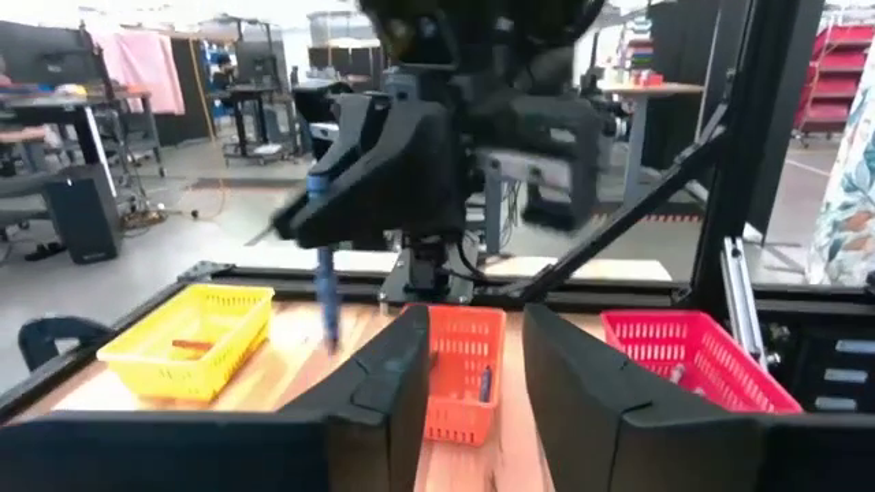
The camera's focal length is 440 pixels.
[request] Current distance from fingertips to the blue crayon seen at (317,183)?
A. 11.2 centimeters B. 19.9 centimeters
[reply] A.
